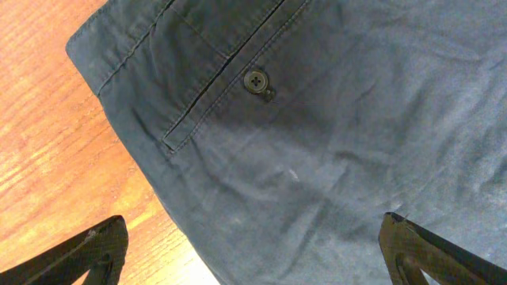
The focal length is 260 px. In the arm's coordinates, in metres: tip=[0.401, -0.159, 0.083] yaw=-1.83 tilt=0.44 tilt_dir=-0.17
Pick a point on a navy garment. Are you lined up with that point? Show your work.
Navy garment: pixel (279, 173)
Going straight down, the gripper lands at: (256, 196)
Offset right in the picture ≈ 0.015 m
Offset up in the picture ≈ 0.015 m
Picture right, in the arm's axes = (cos(yaw), sin(yaw)) = (cos(-1.83), sin(-1.83)) = (-0.256, -0.967)
Picture up, in the arm's axes = (-sin(yaw), cos(yaw)) = (0.967, -0.256)
Move = offset right · picture right + offset up · picture up = 0.015 · (-0.256, -0.967) + 0.015 · (0.967, -0.256) = (0.011, -0.018) m
Goal = tip + move = (0.401, -0.159) + (0.011, -0.018) = (0.412, -0.177) m
Length of the move = √(0.011² + (-0.018)²) = 0.021 m
Lined up (within 0.02 m)? 0.021 ≥ 0.02, so no
